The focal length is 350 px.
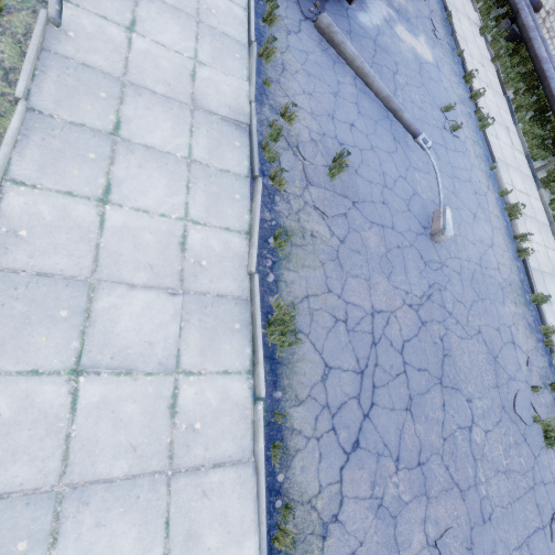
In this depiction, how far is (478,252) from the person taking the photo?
29.4 ft

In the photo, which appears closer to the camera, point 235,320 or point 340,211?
point 235,320

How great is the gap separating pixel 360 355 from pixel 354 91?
6116 millimetres

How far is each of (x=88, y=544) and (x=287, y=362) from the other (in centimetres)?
280

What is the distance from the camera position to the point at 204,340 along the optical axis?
4.45 m

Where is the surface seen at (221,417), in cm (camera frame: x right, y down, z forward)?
(-66, 167, 429)

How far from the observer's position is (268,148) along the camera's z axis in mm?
5835

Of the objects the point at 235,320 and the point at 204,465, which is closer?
the point at 204,465

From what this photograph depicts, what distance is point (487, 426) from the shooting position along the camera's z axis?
275 inches

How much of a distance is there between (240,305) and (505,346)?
6890 millimetres

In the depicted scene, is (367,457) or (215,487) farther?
(367,457)

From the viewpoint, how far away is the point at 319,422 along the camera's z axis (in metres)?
5.00

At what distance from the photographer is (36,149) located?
4.05 metres

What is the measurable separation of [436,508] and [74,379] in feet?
18.5

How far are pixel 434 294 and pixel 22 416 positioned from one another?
23.0 feet

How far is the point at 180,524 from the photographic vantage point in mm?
3728

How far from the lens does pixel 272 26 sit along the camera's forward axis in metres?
7.18

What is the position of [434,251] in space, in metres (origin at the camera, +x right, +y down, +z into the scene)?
(3.54, -0.60, 7.87)

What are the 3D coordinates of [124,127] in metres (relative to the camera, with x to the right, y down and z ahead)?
(-2.06, -2.05, 4.72)

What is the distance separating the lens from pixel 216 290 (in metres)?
4.74

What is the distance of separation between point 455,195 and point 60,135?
29.3 feet

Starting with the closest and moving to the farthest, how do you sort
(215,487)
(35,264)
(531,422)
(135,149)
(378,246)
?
(35,264), (215,487), (135,149), (378,246), (531,422)

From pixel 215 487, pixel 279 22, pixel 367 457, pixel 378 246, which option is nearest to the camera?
pixel 215 487
